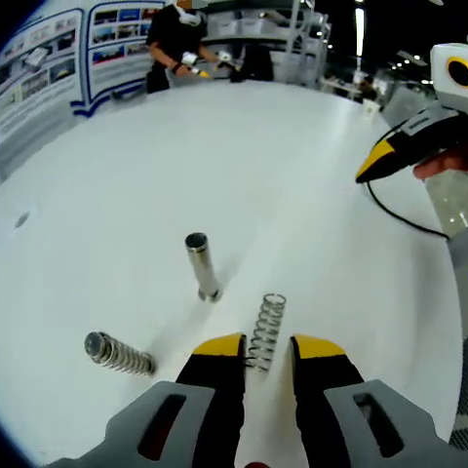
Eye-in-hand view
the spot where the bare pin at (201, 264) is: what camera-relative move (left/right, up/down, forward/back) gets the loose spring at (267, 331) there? Left: 3.5 cm, then up: 4.7 cm, then back: 2.1 cm.
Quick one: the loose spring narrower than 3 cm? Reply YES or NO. YES.
